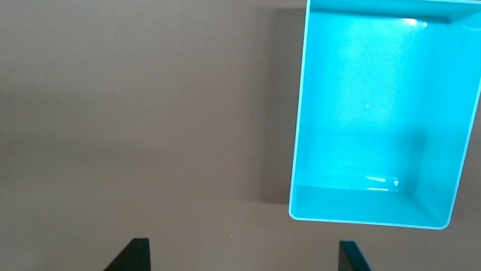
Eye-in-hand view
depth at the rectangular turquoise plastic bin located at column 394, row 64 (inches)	20.3
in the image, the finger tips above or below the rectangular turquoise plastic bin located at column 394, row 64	below
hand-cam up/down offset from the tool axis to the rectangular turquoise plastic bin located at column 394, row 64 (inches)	4.9 up
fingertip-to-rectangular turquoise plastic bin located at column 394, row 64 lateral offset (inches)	8.6 to the right
